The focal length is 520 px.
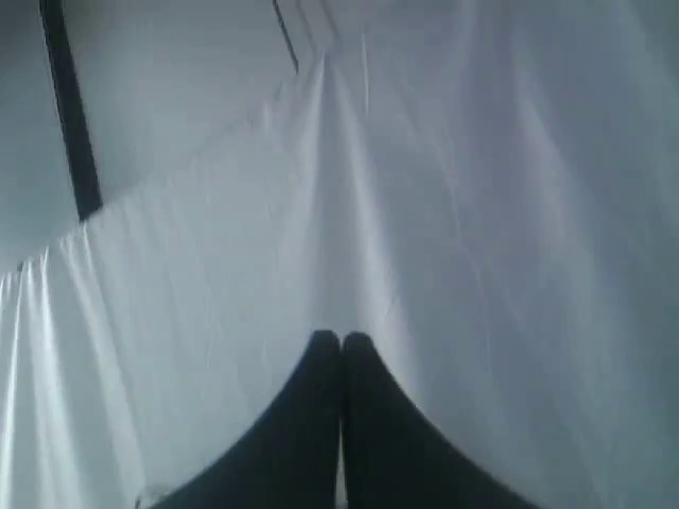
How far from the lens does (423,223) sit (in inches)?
33.61

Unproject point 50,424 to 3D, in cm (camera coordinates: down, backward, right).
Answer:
(44.9, -122.9, -67.1)

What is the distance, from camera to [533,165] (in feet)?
2.565

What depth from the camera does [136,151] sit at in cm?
119.2

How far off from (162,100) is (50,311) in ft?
1.877

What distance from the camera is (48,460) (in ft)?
3.957

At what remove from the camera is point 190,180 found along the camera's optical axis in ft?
3.628

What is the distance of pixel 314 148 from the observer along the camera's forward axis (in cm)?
96.9

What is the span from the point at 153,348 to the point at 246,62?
627 millimetres

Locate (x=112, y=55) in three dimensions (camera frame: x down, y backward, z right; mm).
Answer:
(-420, -1257, -537)

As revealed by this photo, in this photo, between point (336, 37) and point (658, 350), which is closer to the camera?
point (658, 350)

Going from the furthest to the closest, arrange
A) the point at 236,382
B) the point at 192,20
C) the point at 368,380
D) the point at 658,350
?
the point at 192,20 → the point at 236,382 → the point at 658,350 → the point at 368,380

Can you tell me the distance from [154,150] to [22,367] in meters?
0.609

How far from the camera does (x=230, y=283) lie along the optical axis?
103.2cm

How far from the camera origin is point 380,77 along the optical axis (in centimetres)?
92.1

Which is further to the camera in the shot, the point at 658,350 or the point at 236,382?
the point at 236,382

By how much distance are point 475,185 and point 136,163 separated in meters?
0.770
